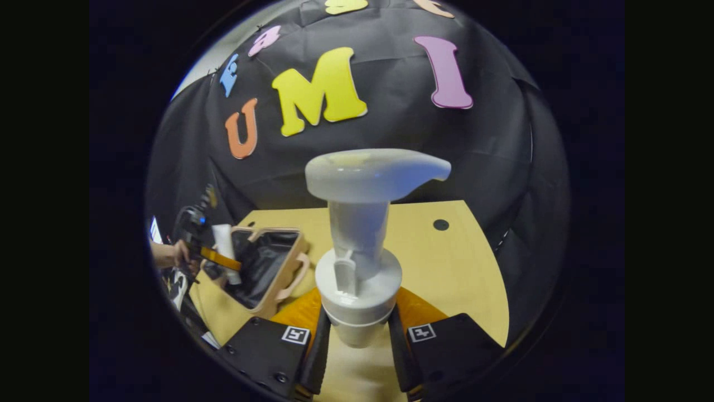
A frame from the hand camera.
larger camera distance point (320, 335) or point (487, 209) = Point (487, 209)
sensor-to-point (359, 276) distance = 3 inches
direct distance point (359, 312)–point (402, 120) = 24 inches
depth to point (402, 120) = 20 inches
point (359, 312) depth estimate = 3 inches
point (254, 148) depth estimate = 28 inches
point (253, 123) depth (from camera) = 25 inches
